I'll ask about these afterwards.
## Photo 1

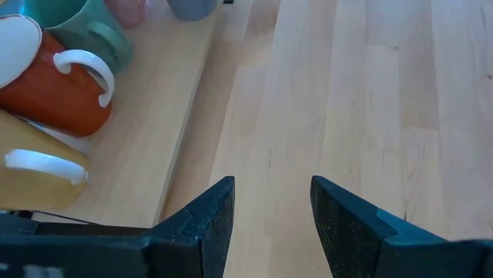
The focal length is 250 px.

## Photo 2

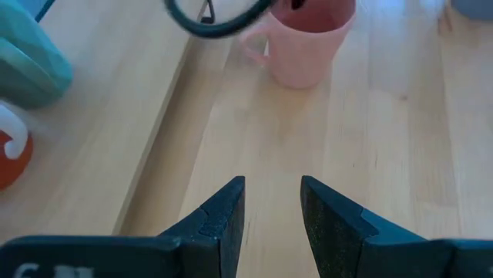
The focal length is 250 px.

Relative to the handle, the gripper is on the right.
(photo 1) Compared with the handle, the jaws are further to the right in the image.
